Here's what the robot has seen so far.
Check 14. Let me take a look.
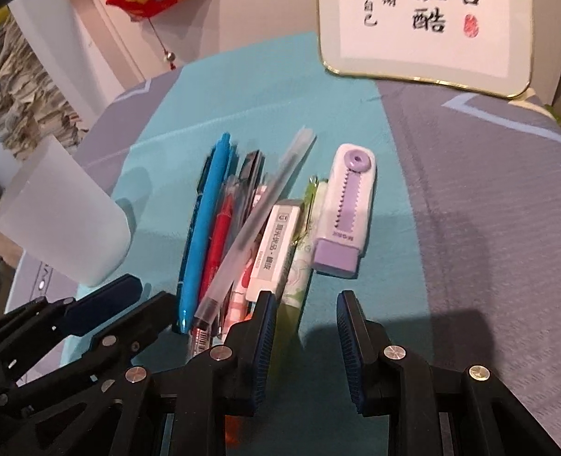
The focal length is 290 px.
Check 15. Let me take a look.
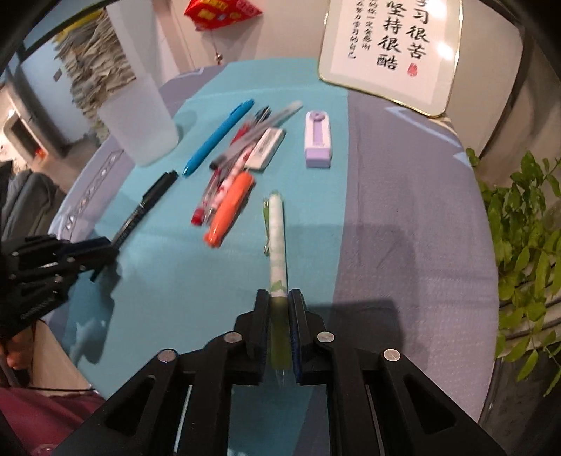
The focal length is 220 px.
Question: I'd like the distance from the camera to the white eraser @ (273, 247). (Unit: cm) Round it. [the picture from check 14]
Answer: 15 centimetres

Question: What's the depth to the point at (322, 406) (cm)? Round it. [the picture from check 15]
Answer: 10 centimetres

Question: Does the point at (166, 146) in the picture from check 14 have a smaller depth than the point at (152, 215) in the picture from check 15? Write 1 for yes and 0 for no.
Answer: 0

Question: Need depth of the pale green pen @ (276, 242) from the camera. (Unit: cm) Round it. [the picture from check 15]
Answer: 14 centimetres

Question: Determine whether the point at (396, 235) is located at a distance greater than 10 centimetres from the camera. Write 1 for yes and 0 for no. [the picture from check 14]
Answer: 1

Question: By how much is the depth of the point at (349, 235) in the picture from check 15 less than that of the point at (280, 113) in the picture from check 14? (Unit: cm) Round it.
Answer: 8 centimetres

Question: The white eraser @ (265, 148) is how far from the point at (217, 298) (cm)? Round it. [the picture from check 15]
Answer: 13 centimetres

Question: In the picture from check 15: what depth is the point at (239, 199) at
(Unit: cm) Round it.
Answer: 16 centimetres

